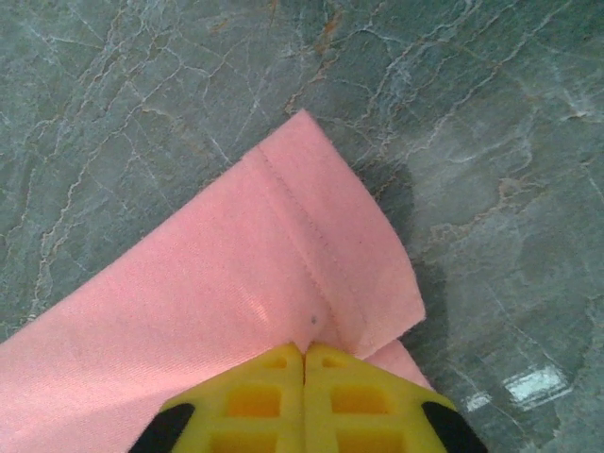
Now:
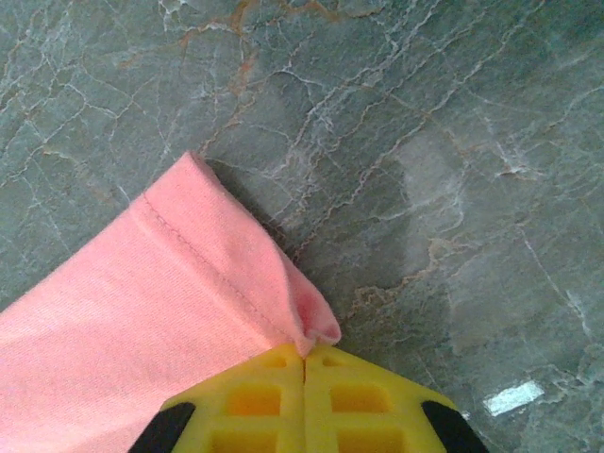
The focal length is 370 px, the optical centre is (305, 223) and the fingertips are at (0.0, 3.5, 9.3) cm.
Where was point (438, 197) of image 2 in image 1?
[508, 141]
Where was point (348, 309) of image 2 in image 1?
[424, 244]
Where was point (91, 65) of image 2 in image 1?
[186, 30]
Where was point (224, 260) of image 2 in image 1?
[316, 204]
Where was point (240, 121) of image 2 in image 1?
[324, 76]
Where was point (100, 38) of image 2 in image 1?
[194, 4]
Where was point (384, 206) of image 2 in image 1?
[458, 149]
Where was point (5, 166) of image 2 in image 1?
[107, 124]
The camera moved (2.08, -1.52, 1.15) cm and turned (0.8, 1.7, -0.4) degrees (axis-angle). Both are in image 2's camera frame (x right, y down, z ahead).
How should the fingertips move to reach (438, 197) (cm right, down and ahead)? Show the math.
In image 1: (508, 141)
Lens distortion: small
Without the rotation = (508, 141) rotated by (-0.8, -1.7, 0.4) degrees = (494, 149)
Shift in x = 494 - 438 = 56 px
Pixels from centre = 494 - 305 = 189 px
Depth = (focal length * move right - pixels from centre * move ahead) / shift = (370 * 2.08 - 189 * 1.15) / 56 = (769.6 - 217.35) / 56 = 552.25 / 56 = 9.9 cm
Right of the camera = (x - centre x) * depth / focal length = (438 - 305) * 9.9 / 370 = 3.6 cm
Down from the camera = (y - centre y) * depth / focal length = (197 - 223) * 9.9 / 370 = -0.7 cm
From the fingertips = (right, down, depth) - fingertips = (3.6, -0.7, 9.9) - (0.0, 3.5, 9.3) = (3.6, -4.2, 0.6) cm
Between the fingers? no
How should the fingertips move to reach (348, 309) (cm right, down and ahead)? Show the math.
In image 1: (424, 244)
Lens distortion: small
Without the rotation = (424, 244) rotated by (-0.8, -1.7, 0.4) degrees = (412, 250)
Shift in x = 412 - 348 = 64 px
Pixels from centre = 412 - 305 = 107 px
Depth = (focal length * move right - pixels from centre * move ahead) / shift = (370 * 2.08 - 107 * 1.15) / 64 = (769.6 - 123.05) / 64 = 646.55 / 64 = 10.1 cm
Right of the camera = (x - centre x) * depth / focal length = (348 - 305) * 10.1 / 370 = 1.2 cm
Down from the camera = (y - centre y) * depth / focal length = (309 - 223) * 10.1 / 370 = 2.3 cm
From the fingertips = (right, down, depth) - fingertips = (1.2, 2.3, 10.1) - (0.0, 3.5, 9.3) = (1.2, -1.2, 0.8) cm
Between the fingers? maybe
